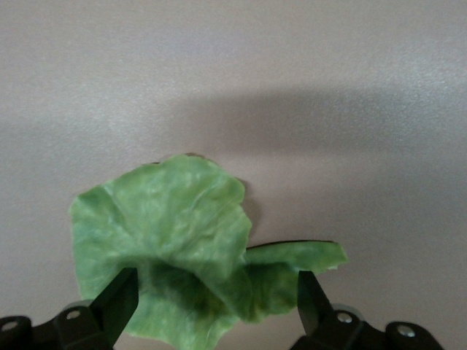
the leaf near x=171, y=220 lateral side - left
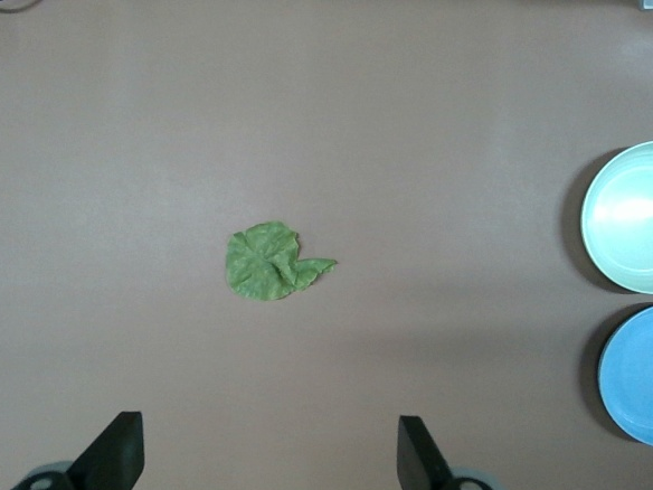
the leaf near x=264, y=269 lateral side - left
